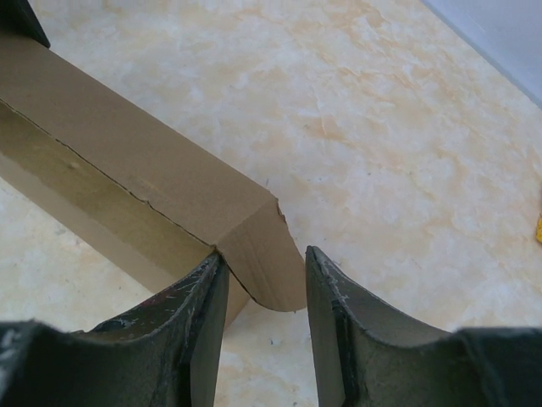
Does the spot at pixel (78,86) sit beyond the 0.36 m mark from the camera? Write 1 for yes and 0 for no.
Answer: 0
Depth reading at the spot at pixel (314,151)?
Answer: Roughly 0.401 m from the viewpoint.
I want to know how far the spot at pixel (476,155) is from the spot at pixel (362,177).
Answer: I get 0.140 m.
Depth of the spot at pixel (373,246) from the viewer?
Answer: The camera is 0.363 m from the spot at pixel (373,246).
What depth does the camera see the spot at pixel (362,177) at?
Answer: The depth is 0.392 m.
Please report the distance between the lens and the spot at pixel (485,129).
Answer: Close to 0.427 m.
